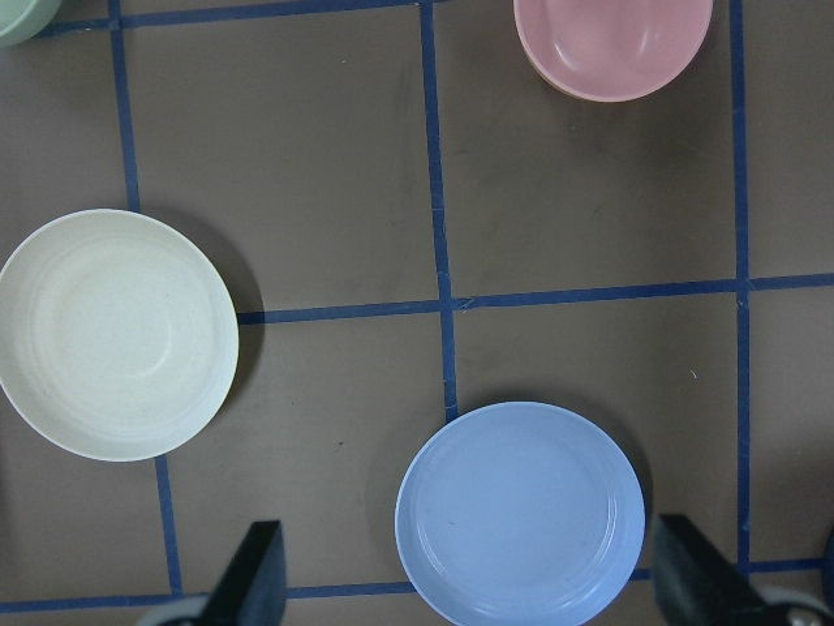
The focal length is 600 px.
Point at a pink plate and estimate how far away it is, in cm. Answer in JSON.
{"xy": [603, 51], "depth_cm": 46.5}
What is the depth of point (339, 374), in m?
0.50
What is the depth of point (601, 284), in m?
0.49
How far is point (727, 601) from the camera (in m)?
0.11
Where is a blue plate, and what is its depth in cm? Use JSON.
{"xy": [519, 521], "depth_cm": 51.0}
